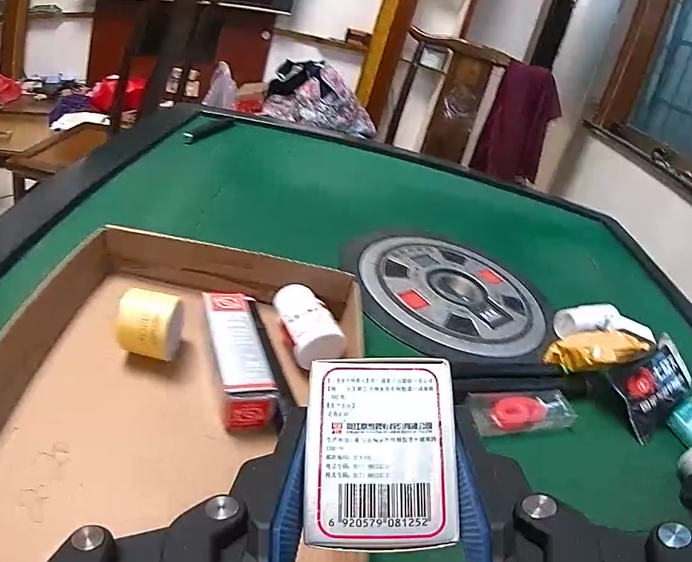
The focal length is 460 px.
Is a red-and-white carton visible? -> yep
Where along the depth axis is the surface at 630,33, counting from the camera (cm)? Round it. Digits only. -> 163
Depth reading at the white bottle at pixel 308,314 (cm)? Round it. Digits only. Don't guess: give N/A if it isn't shown. -> 29
